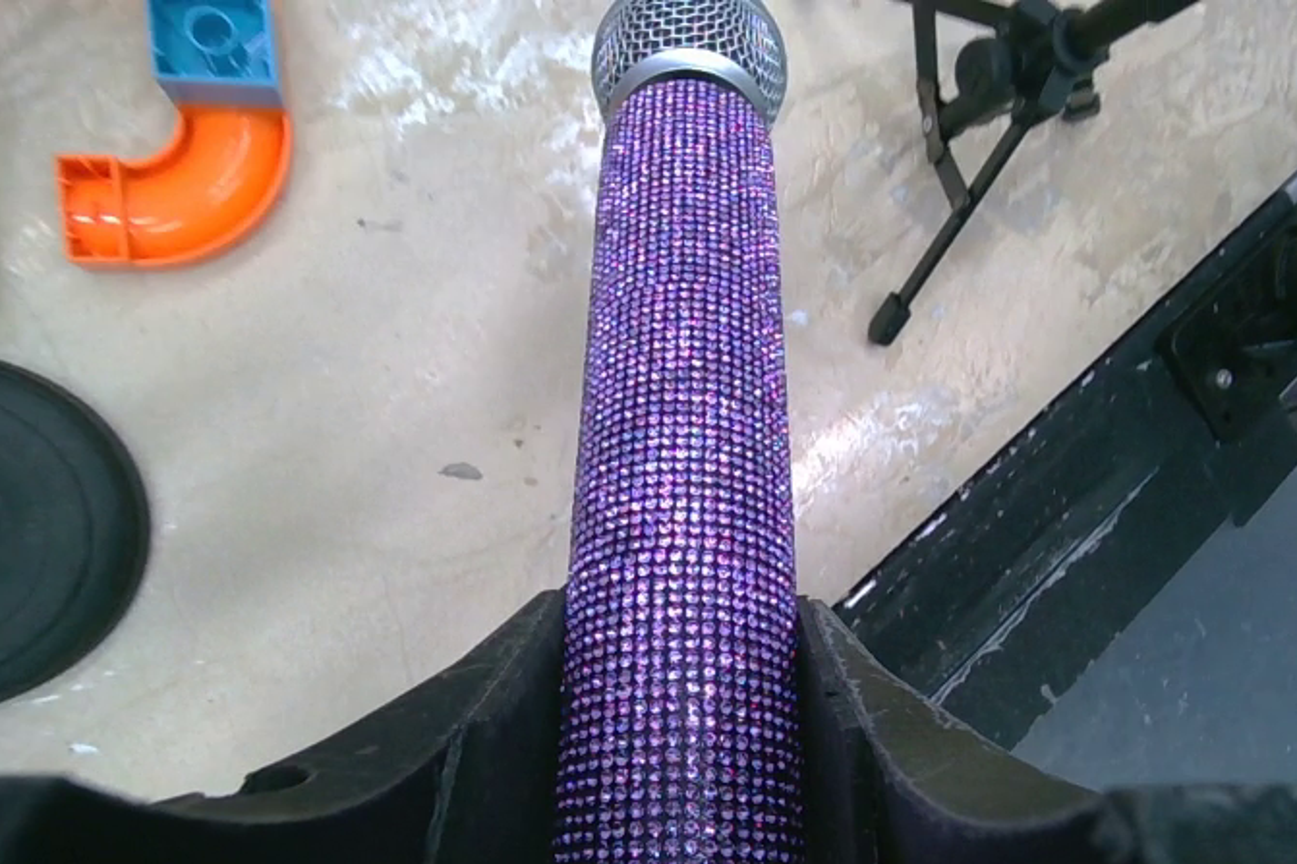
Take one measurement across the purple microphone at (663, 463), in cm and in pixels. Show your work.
Real span ≈ 3.6 cm
Endpoints: (578, 463), (789, 463)
Span in pixels = 789 − 578 = 211 px
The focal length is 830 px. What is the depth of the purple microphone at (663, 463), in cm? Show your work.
Depth = focal length × real span ÷ span in pixels = 830 × 3.6 ÷ 211 = 14.2 cm
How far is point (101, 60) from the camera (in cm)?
26.3
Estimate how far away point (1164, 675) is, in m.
0.42
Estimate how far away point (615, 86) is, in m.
0.18
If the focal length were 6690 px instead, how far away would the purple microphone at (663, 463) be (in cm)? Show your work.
Depth = focal length × real span ÷ span in pixels = 6690 × 3.6 ÷ 211 = 114.1 cm
